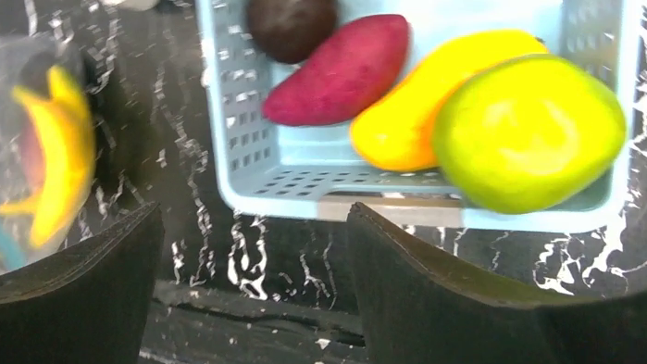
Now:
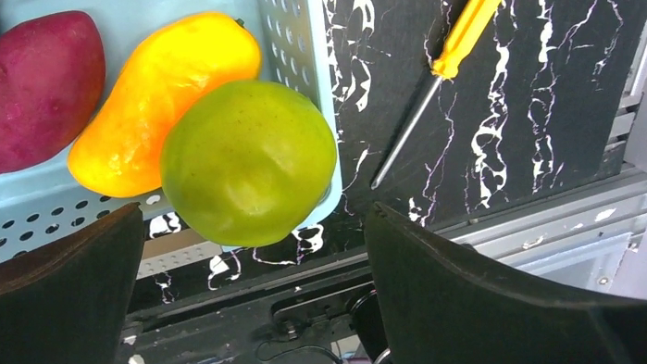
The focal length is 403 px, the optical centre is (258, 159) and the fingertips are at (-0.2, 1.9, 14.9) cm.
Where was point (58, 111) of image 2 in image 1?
[365, 76]
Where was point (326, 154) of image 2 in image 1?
[613, 126]
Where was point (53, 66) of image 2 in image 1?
[374, 42]
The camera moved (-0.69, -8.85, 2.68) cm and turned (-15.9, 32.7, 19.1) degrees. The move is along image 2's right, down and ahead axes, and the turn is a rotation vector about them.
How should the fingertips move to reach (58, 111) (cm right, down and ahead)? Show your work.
In image 1: (365, 76)
Lens distortion: small
With the camera's turn undone = (365, 76) rotated by (15.9, -32.7, -19.1) degrees = (69, -52)
Parallax in y = -52 - 111 = -163 px
Pixels from centre = -52 - 159 = -211 px
Depth = (focal length · move down - pixels from centre · move ahead) / parallax = (403 · (-8.85) - (-211) · 2.68) / (-163) = (-3566.55 - (-565.48)) / (-163) = -3001.07 / (-163) = 18.4 cm
Right of the camera = (x - centre x) · depth / focal length = (58 - 258) · 18.4 / 403 = -9.1 cm
Down from the camera = (y - centre y) · depth / focal length = (111 - 159) · 18.4 / 403 = -2.2 cm
From the fingertips = (right, down, depth) - fingertips = (-9.1, -2.2, 18.4) - (-0.2, 1.9, 14.9) = (-8.9, -4.1, 3.5) cm
Between the fingers? no
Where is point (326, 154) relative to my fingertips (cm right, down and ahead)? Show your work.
In image 1: (613, 126)
Lens distortion: small
With the camera's turn undone = (613, 126) rotated by (15.9, -32.7, -19.1) degrees = (295, -34)
Parallax in y = -34 - 154 = -188 px
Pixels from centre = -34 - 159 = -193 px
Depth = (focal length · move down - pixels from centre · move ahead) / parallax = (403 · (-8.85) - (-193) · 2.68) / (-188) = (-3566.55 - (-517.24)) / (-188) = -3049.31 / (-188) = 16.2 cm
Right of the camera = (x - centre x) · depth / focal length = (326 - 258) · 16.2 / 403 = 2.7 cm
Down from the camera = (y - centre y) · depth / focal length = (154 - 159) · 16.2 / 403 = -0.2 cm
From the fingertips = (right, down, depth) - fingertips = (2.7, -0.2, 16.2) - (-0.2, 1.9, 14.9) = (2.9, -2.1, 1.3) cm
Between the fingers? no
